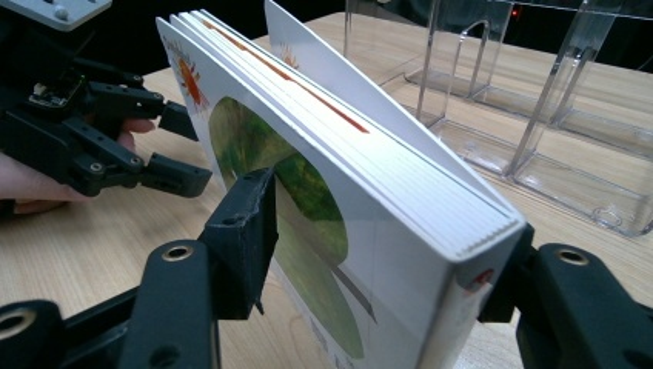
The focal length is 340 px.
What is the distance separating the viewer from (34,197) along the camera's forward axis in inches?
8.20

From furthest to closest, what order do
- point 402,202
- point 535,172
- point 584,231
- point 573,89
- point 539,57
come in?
point 539,57
point 573,89
point 535,172
point 584,231
point 402,202

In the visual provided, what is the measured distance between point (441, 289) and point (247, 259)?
41 mm

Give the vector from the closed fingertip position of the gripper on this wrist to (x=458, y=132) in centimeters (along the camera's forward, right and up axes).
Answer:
(18.0, 10.7, 5.1)

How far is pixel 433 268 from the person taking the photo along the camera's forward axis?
6.1cm

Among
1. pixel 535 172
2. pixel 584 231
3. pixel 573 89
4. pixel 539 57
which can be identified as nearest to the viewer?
pixel 584 231

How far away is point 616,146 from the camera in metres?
0.270

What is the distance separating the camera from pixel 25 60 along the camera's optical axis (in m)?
0.176

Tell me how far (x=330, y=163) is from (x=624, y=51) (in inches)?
69.60

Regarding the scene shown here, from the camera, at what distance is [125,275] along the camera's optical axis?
0.653 ft

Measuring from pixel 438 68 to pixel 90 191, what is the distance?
24.8 centimetres

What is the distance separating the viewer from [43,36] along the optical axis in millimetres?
174

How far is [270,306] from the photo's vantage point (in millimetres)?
180

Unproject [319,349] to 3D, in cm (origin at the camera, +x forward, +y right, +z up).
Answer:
(16.0, -0.3, -8.0)

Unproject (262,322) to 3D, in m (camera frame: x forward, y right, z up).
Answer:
(0.173, -0.033, -0.072)

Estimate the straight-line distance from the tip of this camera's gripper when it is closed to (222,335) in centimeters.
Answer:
10.9

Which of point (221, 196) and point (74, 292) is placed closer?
point (74, 292)

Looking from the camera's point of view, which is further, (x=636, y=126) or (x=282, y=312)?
(x=636, y=126)

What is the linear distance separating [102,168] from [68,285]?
74mm

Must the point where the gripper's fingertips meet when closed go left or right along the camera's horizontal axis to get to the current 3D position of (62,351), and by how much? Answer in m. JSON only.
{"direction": "left", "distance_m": 0.056}

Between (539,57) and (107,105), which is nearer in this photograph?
(107,105)

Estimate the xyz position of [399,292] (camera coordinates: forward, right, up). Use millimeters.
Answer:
(72, 16, -24)

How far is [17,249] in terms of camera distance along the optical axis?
21.8 centimetres

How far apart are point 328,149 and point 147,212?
0.206 m

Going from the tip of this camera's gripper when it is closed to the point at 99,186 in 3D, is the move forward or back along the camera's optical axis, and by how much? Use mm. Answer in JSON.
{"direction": "forward", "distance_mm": 76}

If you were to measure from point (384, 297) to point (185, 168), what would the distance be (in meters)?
0.175

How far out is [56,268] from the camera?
20.5cm
